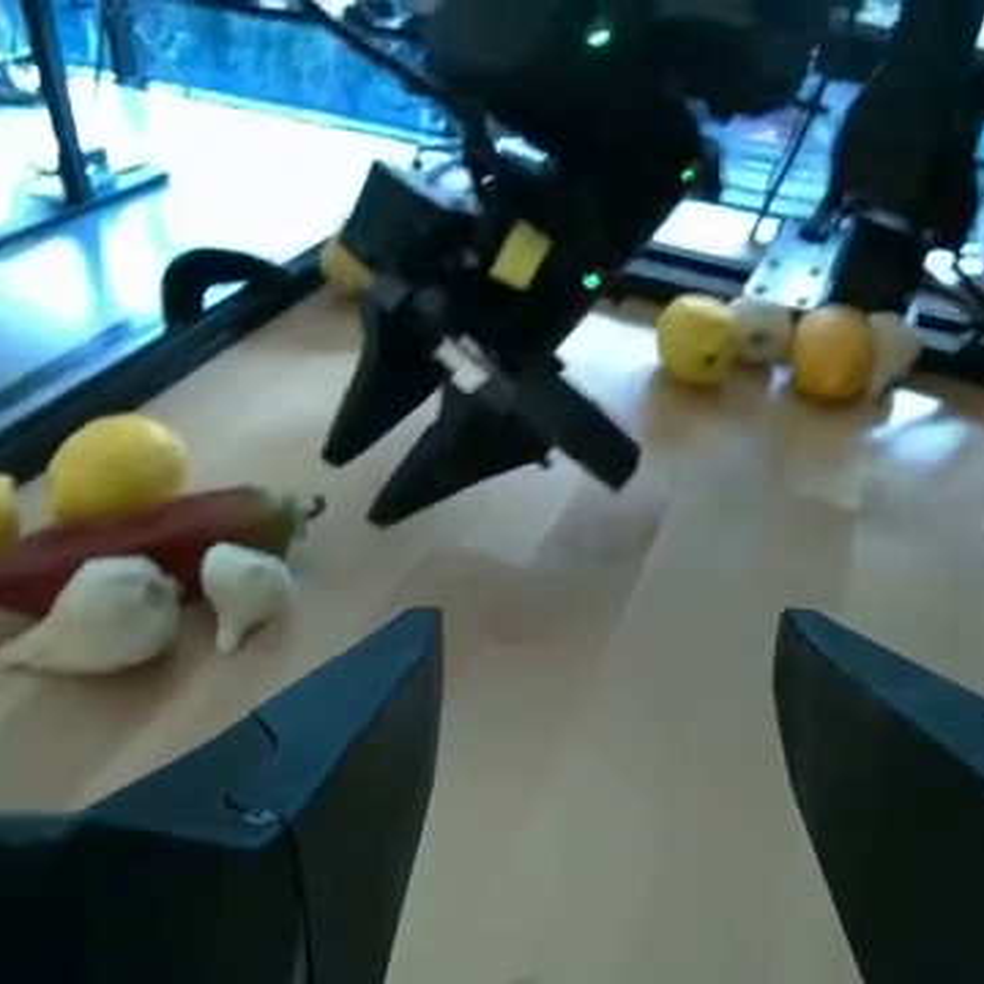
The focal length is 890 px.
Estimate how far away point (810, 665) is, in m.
0.09
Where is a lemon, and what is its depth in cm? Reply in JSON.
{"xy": [118, 466], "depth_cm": 38.3}
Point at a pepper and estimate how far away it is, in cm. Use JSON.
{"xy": [252, 517], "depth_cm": 37.5}
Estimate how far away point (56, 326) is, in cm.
224.1
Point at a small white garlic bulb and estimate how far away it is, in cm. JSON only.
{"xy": [105, 630], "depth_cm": 32.3}
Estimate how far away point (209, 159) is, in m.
3.27
